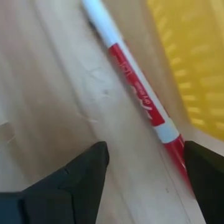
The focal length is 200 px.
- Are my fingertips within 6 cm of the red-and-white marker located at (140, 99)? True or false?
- true
